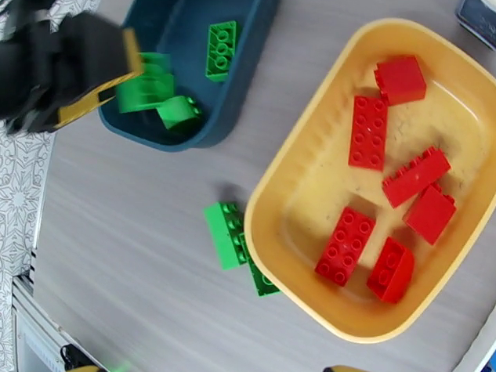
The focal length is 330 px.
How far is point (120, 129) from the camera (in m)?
0.328
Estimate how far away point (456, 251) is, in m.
0.197
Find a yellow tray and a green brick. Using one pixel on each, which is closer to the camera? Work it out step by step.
Yellow tray: at (465, 117), depth ≈ 21.7 cm
Green brick: at (223, 217), depth ≈ 31.5 cm
Depths: 21.7 < 31.5
Answer: yellow tray
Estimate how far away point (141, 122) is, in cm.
38.0
